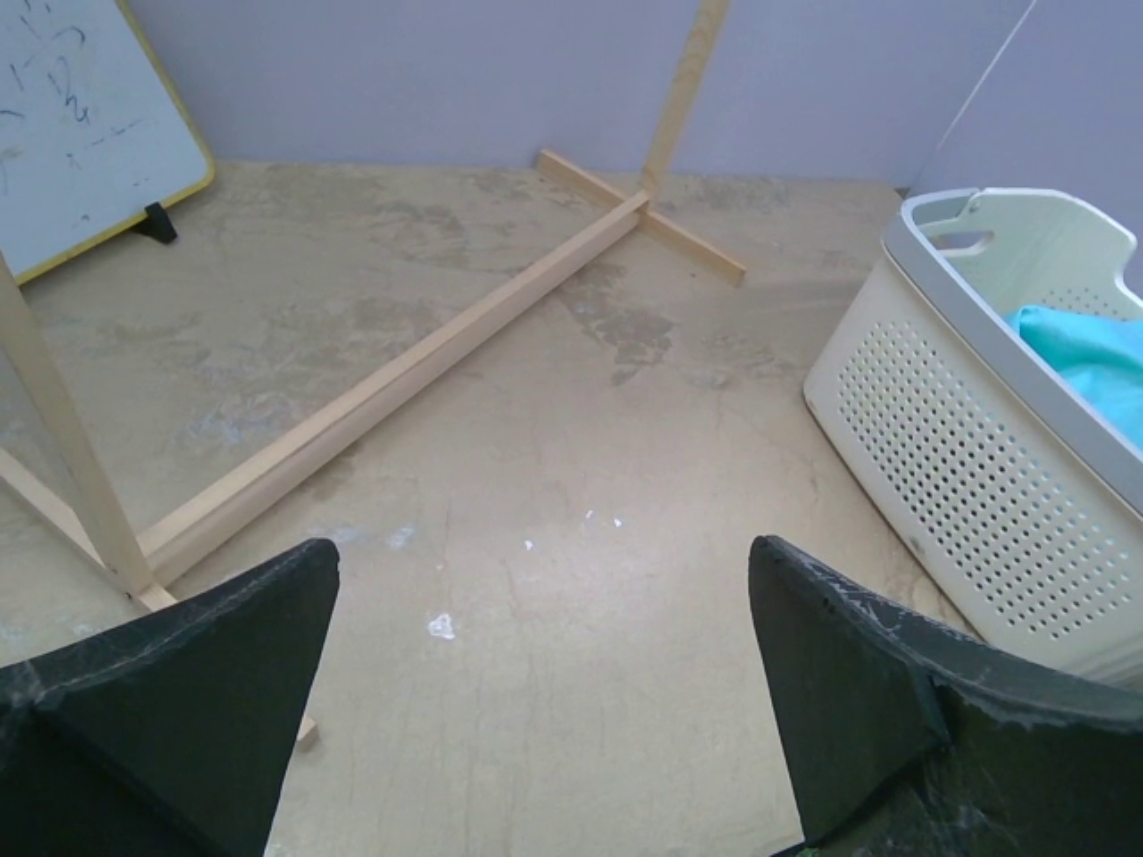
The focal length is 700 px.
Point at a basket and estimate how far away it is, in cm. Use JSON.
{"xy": [1006, 482], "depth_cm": 46.7}
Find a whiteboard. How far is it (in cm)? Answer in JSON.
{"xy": [100, 143], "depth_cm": 54.1}
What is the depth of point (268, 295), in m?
0.576
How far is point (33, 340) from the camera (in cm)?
24.1
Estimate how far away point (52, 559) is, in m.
0.404
